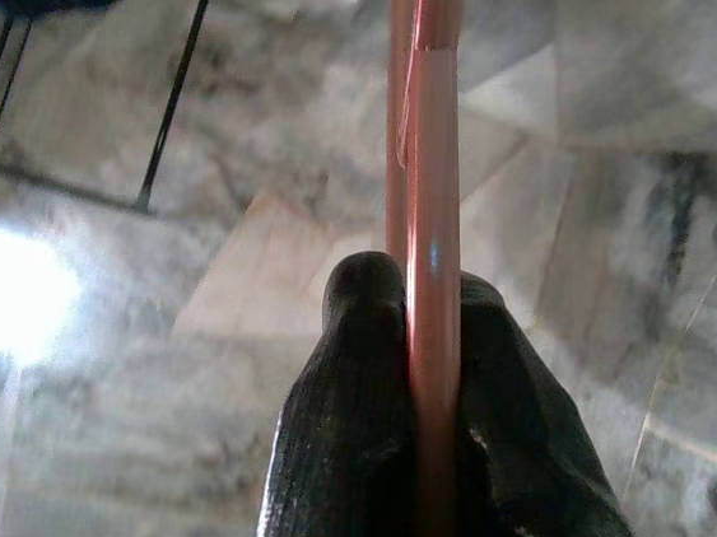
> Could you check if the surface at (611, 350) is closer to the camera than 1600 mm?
Yes.
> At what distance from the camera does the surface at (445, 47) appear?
70 mm.
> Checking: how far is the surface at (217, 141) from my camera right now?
1036 mm.
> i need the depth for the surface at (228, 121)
1035 mm.
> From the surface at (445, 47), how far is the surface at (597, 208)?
713 mm.
